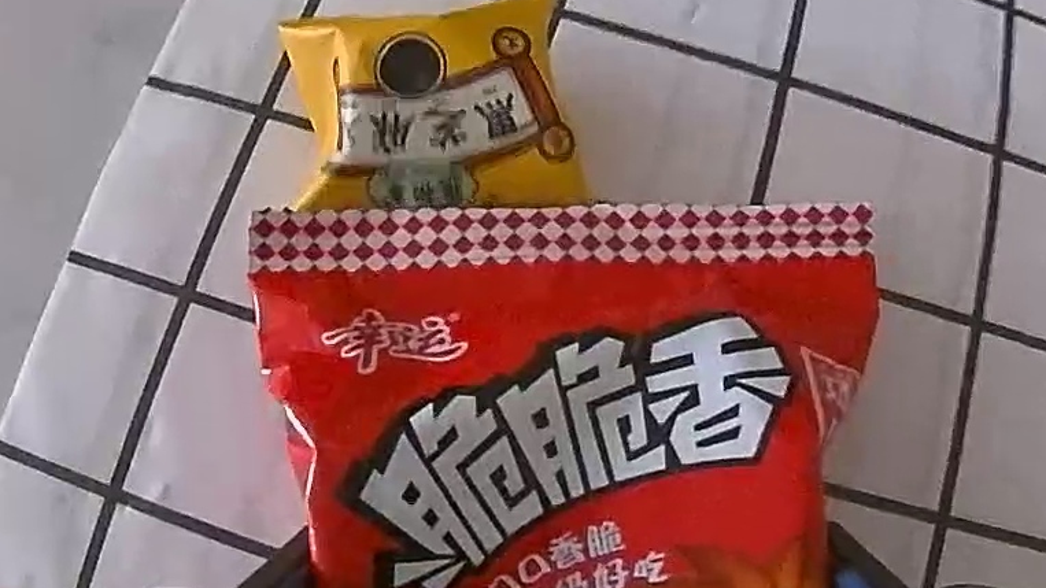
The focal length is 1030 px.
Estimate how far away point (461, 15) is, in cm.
16.9
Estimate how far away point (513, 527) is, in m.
0.13
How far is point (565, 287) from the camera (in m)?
0.14
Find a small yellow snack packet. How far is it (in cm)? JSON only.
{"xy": [425, 107], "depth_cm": 16.6}
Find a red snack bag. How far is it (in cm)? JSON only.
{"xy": [562, 429], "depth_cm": 13.2}
